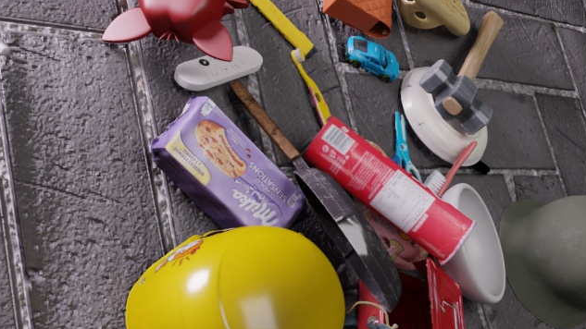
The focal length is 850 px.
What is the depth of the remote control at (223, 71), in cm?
106.8
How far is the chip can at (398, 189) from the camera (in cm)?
109.2
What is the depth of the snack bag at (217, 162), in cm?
99.5
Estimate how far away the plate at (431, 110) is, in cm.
135.5
